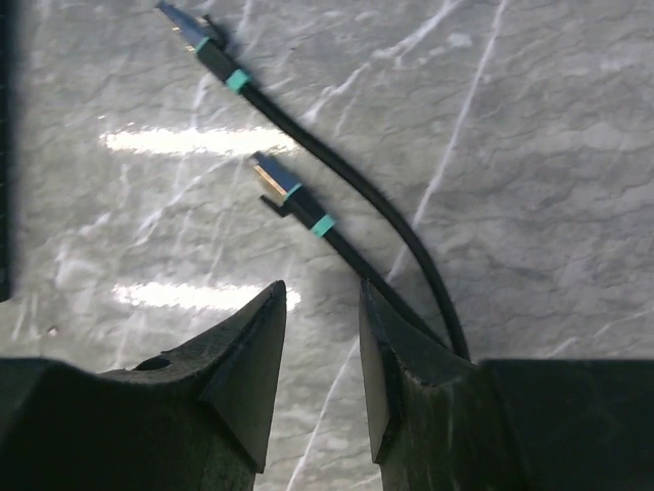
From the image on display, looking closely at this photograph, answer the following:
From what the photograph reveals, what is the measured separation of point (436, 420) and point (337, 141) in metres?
0.136

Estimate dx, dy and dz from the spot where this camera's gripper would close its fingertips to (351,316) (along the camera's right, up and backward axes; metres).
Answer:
(0.013, -0.015, -0.033)

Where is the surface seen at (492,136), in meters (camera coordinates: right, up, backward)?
(0.064, 0.043, -0.163)

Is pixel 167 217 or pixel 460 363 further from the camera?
pixel 167 217

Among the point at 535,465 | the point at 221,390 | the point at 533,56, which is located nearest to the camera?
the point at 535,465

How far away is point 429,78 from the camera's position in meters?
0.162

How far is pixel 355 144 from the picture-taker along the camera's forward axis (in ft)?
0.554

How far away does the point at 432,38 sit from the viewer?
159 mm

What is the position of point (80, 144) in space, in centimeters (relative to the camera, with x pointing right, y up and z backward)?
(-11.6, 4.5, -18.1)

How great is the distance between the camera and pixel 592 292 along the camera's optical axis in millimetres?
169

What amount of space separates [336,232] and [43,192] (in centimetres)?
14.0

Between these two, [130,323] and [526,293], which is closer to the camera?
[526,293]

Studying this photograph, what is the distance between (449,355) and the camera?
0.083 meters

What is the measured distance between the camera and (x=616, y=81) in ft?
0.508

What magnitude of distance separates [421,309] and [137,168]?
14.2 cm

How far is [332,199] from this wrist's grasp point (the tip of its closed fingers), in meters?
0.045

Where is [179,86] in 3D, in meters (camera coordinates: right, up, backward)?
(-0.067, 0.067, -0.172)

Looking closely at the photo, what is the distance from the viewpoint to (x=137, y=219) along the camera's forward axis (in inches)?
7.26

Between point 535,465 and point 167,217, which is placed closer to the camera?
point 535,465

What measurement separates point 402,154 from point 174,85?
102mm

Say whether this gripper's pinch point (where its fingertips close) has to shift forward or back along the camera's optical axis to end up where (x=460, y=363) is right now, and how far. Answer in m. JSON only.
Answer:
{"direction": "back", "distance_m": 0.072}

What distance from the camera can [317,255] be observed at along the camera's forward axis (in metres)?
0.179

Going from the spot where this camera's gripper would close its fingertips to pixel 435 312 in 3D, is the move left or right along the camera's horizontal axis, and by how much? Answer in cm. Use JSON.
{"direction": "right", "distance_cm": 5.0}

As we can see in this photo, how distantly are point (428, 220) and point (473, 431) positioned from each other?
138 mm

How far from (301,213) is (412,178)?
48 mm

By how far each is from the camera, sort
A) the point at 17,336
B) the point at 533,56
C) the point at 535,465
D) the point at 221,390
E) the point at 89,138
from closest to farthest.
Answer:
the point at 535,465, the point at 221,390, the point at 533,56, the point at 89,138, the point at 17,336

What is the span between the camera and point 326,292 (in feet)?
0.594
